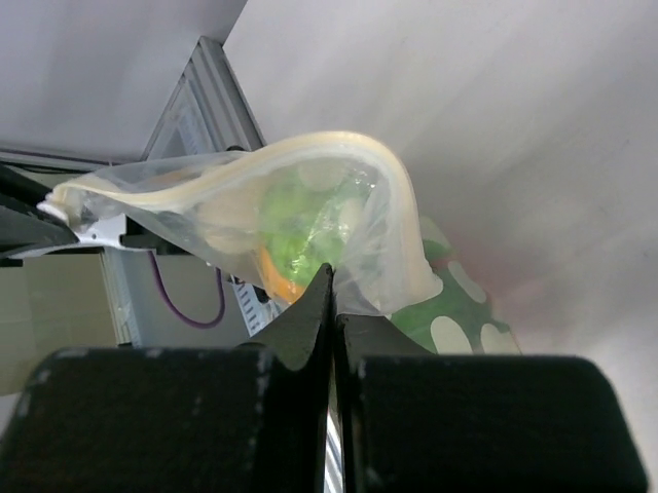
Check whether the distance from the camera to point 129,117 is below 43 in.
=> yes
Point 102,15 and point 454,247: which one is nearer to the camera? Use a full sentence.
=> Between point 102,15 and point 454,247, the one that comes first in depth is point 454,247.
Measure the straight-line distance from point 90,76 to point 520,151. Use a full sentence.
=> The vector from point 90,76 to point 520,151 has a length of 23.8 in.
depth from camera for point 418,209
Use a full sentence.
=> The range from the camera to point 418,209 is 13.8 in.
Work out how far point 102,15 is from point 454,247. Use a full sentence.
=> A string stretched from point 102,15 to point 454,247 would measure 21.3 in.
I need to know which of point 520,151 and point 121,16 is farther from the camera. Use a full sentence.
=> Seen from the camera, of point 520,151 and point 121,16 the further one is point 121,16.
